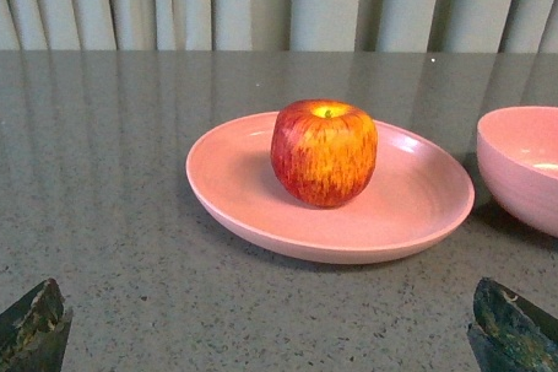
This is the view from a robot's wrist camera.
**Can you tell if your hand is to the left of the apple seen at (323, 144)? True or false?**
True

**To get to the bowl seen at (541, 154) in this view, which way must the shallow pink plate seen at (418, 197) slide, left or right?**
Right

